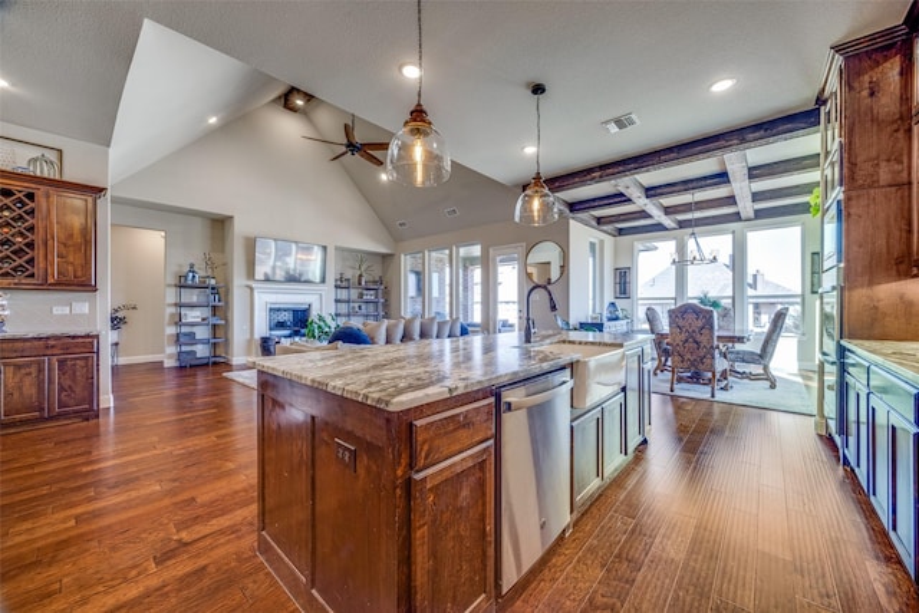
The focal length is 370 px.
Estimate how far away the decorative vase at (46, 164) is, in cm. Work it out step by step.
Edge pixels: (27, 162), (60, 168)
Real span ≈ 32.6 cm
Span in pixels = √((60 - 27)² + (168 - 162)²) = 34 px
Depth = focal length × real span / span in pixels = 370 × 32.6 / 34 = 354.8 cm
